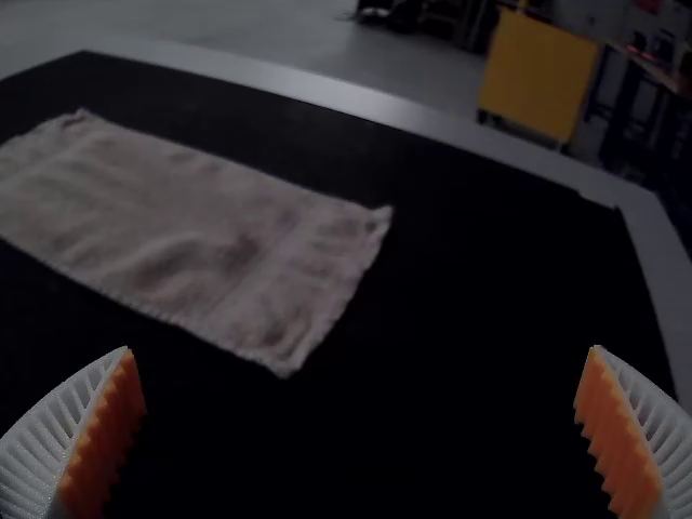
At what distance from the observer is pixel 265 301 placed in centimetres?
45.4

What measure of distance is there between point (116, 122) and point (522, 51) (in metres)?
3.45

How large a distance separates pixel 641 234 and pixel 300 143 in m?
0.54

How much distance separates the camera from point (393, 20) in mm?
6375

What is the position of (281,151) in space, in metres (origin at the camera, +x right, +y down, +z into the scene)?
(-0.089, -0.149, 0.720)

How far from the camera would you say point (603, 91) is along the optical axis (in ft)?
16.22

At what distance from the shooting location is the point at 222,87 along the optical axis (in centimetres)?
91.3

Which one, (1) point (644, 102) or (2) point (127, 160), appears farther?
(1) point (644, 102)

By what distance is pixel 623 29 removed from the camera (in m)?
5.28

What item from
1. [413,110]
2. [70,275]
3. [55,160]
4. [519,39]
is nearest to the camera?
[70,275]

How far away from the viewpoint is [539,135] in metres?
4.04

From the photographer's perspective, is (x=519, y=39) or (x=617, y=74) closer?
(x=519, y=39)

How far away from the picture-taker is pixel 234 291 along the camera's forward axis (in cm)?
45.4

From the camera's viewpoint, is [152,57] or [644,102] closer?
[152,57]

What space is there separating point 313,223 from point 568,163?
663 mm

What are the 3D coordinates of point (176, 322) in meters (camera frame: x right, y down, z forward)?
(-0.125, 0.036, 0.406)

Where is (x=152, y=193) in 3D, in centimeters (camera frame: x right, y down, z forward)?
(-19.7, -7.8, 55.4)

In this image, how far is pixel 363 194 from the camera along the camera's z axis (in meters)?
0.67

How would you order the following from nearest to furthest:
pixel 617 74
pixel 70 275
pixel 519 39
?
pixel 70 275
pixel 519 39
pixel 617 74

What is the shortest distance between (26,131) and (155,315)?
403 mm

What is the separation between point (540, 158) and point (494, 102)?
3.08m

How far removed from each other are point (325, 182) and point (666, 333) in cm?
43.0

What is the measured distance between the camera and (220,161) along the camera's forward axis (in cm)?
65.0
